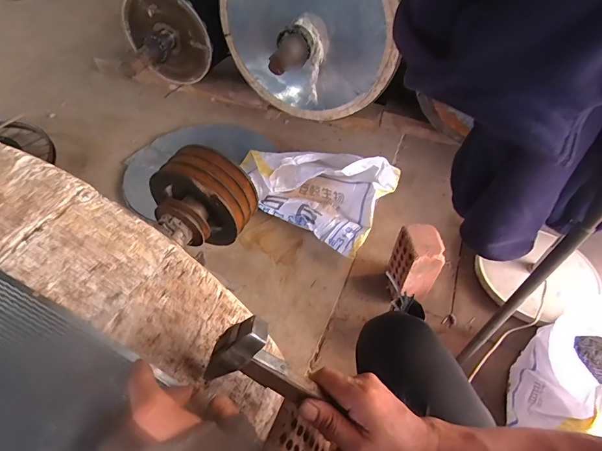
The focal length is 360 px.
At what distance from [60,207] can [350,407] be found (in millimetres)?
318

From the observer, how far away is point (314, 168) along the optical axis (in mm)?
1156

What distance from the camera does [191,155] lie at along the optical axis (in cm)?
65.8

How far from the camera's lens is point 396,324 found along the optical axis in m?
0.522

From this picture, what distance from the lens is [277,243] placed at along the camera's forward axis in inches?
43.54

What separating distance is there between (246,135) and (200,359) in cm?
113.6

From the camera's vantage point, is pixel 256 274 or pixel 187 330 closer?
pixel 187 330

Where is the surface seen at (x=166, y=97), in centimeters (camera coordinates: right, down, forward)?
(-53.1, -50.6, 143.2)

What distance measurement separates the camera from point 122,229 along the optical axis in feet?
1.099

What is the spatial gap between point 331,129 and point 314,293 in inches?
26.72

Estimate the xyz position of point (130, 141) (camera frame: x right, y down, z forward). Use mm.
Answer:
(-643, -317, 1370)

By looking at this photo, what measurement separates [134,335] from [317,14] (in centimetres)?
104.9

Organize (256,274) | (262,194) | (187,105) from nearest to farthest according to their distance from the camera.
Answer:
(256,274) < (262,194) < (187,105)

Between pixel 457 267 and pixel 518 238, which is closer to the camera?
pixel 518 238

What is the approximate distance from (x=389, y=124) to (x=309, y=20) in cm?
48.2

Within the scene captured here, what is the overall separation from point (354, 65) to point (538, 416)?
0.996 meters

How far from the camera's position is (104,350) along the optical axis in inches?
11.56

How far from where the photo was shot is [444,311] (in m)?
0.996

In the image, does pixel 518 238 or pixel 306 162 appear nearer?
pixel 518 238

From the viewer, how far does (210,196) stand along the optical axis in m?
0.635

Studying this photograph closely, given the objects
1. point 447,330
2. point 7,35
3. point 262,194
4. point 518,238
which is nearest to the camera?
point 518,238

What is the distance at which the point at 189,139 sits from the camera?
1385 millimetres

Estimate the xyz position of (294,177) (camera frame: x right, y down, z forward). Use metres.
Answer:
(-0.022, -0.155, 1.182)
